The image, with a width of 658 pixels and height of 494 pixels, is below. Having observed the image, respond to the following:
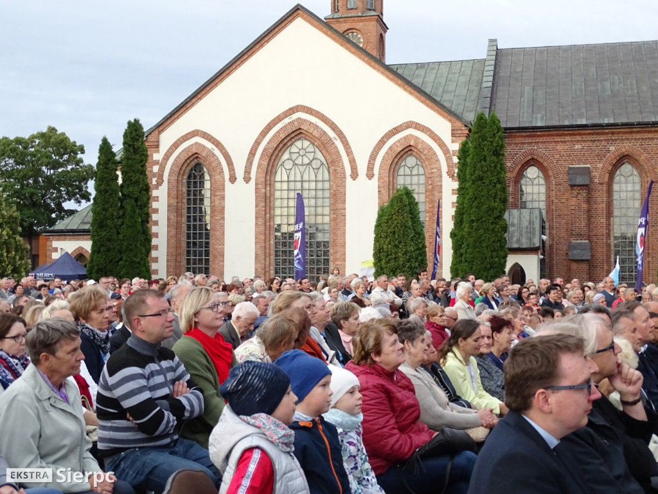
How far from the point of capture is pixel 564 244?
3003cm

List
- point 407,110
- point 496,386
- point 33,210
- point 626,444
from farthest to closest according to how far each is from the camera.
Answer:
1. point 33,210
2. point 407,110
3. point 496,386
4. point 626,444

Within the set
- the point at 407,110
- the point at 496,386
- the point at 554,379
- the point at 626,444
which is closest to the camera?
the point at 554,379

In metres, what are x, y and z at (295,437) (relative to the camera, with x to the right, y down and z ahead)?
(-0.18, 1.04, 4.29)

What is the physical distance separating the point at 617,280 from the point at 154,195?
17.2m

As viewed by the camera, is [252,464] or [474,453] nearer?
[252,464]

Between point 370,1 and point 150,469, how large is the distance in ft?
124

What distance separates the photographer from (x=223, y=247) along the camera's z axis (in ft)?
99.9

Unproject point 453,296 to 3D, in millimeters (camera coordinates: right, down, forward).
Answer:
(3049, 1199, 19250)

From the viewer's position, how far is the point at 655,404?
251 inches

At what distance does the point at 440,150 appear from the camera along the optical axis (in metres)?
28.7

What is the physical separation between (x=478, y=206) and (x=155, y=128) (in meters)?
12.7

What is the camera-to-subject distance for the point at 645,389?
6613 mm

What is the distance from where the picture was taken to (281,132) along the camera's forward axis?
2973 cm

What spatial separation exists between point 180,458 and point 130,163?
24.5 meters

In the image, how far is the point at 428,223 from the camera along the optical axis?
94.8ft

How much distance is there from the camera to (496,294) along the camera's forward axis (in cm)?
1886

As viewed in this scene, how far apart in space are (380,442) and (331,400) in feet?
3.89

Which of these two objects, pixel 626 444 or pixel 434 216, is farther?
pixel 434 216

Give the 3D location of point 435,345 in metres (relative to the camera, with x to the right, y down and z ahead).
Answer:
(1.38, 1.27, 10.27)

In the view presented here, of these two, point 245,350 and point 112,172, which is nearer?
point 245,350

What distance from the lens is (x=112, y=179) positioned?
2881 centimetres

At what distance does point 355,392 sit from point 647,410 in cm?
235
